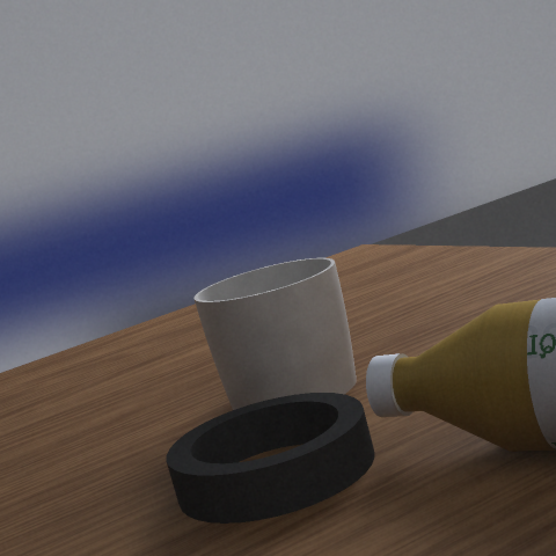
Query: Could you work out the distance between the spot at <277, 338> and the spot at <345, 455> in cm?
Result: 12.7
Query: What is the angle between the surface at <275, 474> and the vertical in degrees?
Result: 0
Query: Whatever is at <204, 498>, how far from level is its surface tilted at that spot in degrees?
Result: 90
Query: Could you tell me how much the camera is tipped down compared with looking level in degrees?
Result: 10
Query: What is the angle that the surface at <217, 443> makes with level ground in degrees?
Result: 90
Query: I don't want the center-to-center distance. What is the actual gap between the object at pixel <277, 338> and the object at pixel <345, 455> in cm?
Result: 3.7
